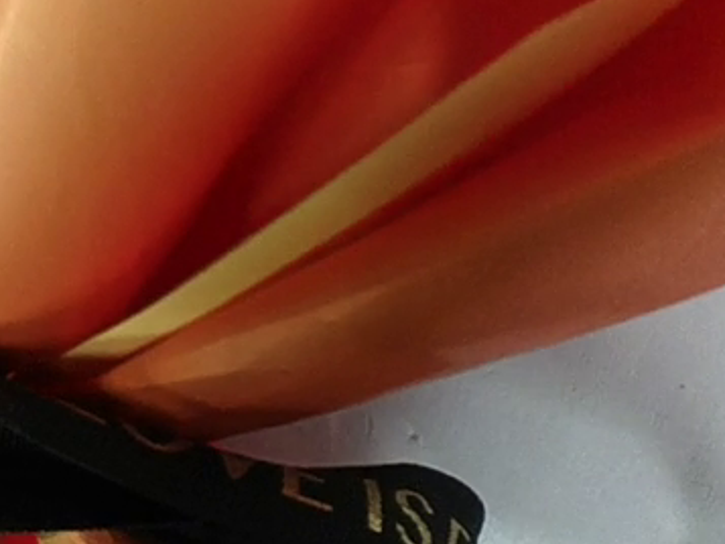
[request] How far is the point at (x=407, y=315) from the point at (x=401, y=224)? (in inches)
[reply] 0.3 in
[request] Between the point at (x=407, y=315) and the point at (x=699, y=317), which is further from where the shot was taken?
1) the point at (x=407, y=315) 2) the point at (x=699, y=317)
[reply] 2)
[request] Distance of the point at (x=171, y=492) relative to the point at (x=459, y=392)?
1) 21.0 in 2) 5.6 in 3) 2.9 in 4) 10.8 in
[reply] 3)
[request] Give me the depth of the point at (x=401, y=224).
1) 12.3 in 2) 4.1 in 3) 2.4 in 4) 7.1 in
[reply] 3)
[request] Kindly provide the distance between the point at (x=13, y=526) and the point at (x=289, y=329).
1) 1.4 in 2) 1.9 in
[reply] 2)
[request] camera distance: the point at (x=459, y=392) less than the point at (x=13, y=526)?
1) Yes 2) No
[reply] 2)
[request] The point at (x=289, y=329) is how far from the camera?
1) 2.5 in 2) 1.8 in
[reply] 1)
